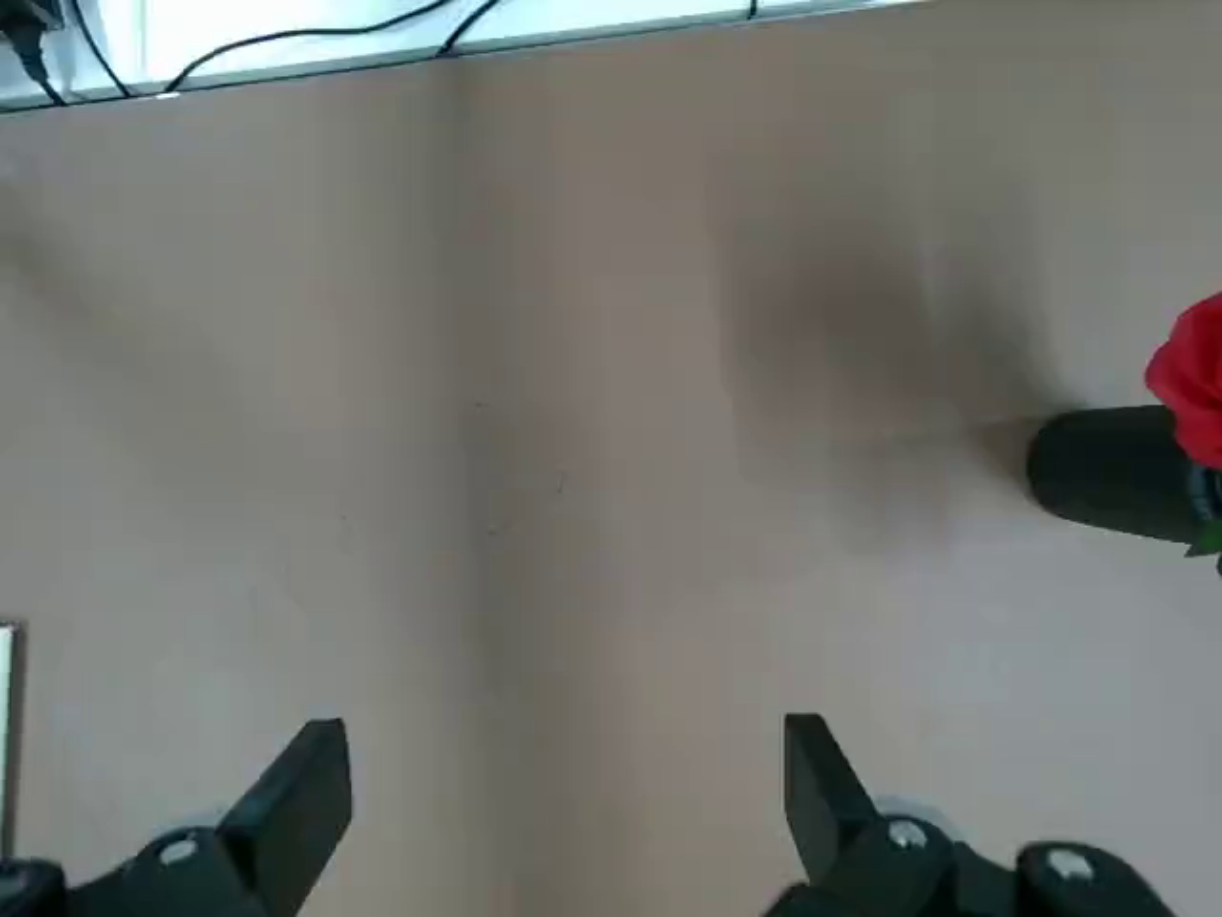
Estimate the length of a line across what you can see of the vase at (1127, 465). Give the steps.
Physical size ≈ 9.1 cm
Edge pixels: (1115, 530), (1139, 407)
Size in the image = √((1139 - 1115)² + (530 - 407)²) = 125 px
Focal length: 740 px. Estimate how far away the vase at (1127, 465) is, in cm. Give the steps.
Distance from the camera = focal length · physical size / size in the image = 740 · 9.1 / 125 = 53.9 cm
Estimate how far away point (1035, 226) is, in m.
0.634
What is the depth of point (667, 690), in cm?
65.2
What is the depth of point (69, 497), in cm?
65.7
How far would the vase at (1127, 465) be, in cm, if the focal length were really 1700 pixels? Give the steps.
Distance from the camera = focal length · physical size / size in the image = 1700 · 9.1 / 125 = 123.8 cm
